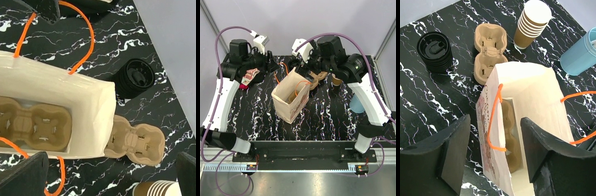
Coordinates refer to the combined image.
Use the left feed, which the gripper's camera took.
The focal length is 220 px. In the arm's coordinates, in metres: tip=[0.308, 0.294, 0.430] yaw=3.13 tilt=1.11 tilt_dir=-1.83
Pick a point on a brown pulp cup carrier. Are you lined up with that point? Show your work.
Brown pulp cup carrier: pixel (16, 121)
Going straight down, the gripper lands at: (34, 163)
Error right in the picture: about -0.047 m
Error up in the picture: about 0.091 m
Picture right, in the arm's axes = (cos(yaw), sin(yaw)) = (cos(3.13), sin(3.13)) = (-1.000, 0.012)
Picture up, in the arm's axes = (-sin(yaw), cos(yaw)) = (-0.012, -1.000)
Move = error right * picture right + error up * picture up = -0.047 * (-1.000, 0.012) + 0.091 * (-0.012, -1.000) = (0.046, -0.092) m
Goal = tip + move = (0.308, 0.294) + (0.046, -0.092) = (0.354, 0.202) m
Length of the move = sqrt(0.046^2 + (-0.092)^2) = 0.103 m
Lined up (within 0.02 m)? 0.103 >= 0.02, so no
